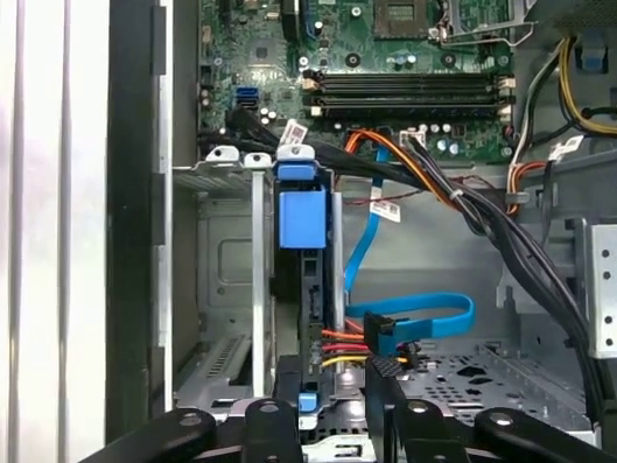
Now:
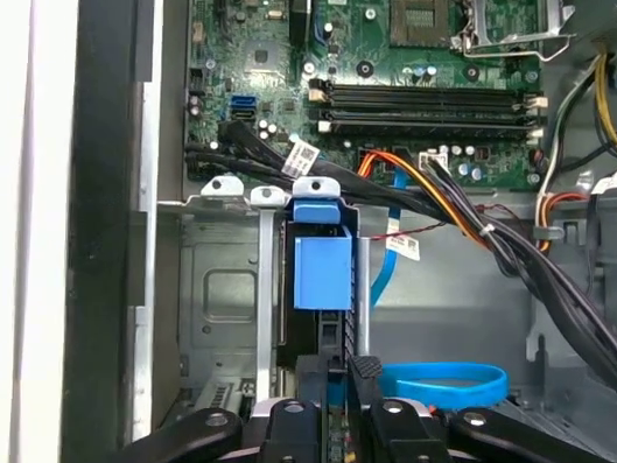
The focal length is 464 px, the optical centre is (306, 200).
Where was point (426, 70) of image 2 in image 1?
[407, 59]
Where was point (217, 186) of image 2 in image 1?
[218, 153]
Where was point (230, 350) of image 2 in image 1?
[241, 308]
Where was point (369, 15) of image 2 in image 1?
[355, 13]
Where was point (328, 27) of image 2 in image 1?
[318, 24]
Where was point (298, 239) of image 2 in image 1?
[281, 193]
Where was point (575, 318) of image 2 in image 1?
[524, 262]
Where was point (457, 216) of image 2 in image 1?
[430, 182]
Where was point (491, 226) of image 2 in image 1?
[460, 191]
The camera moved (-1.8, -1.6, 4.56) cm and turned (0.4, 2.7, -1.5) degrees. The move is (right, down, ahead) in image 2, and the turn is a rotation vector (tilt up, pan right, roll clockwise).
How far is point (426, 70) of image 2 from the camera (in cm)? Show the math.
Match in image 1: (407, 59)
Lens distortion: small
With the camera's turn undone = (407, 59) rotated by (-0.4, -2.7, 1.5) degrees = (388, 66)
Parallax in x = 388 - 426 = -38 px
Pixels from centre = 388 - 306 = 82 px
Depth = (focal length * move right - pixels from centre * move ahead) / parallax = (464 * (-1.8) - 82 * 4.56) / (-38) = (-835.2 - 373.92) / (-38) = -1209.12 / (-38) = 31.8 cm
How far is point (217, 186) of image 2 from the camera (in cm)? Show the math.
Match in image 1: (218, 153)
Lens distortion: small
With the camera's turn undone = (218, 153) rotated by (-0.4, -2.7, 1.5) degrees = (196, 153)
Parallax in y = 153 - 186 = -33 px
Pixels from centre = 153 - 200 = -47 px
Depth = (focal length * move down - pixels from centre * move ahead) / parallax = (464 * (-1.6) - (-47) * 4.56) / (-33) = (-742.4 - (-214.32)) / (-33) = -528.08 / (-33) = 16.0 cm
